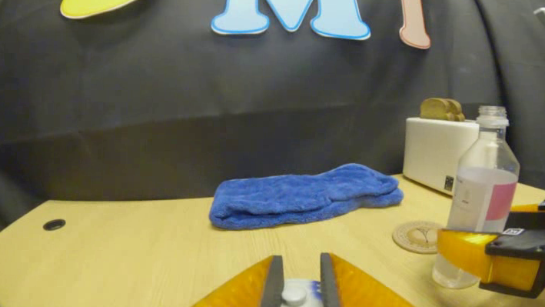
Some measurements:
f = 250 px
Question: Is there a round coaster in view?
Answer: yes

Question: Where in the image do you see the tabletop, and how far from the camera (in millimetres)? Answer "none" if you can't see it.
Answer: (115, 253), 280 millimeters

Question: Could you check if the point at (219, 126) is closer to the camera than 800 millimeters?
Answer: yes

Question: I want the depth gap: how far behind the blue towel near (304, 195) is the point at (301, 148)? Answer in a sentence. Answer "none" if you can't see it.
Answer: Relative to the camera, the point at (301, 148) is deeper than the blue towel near (304, 195) by 100 millimeters.

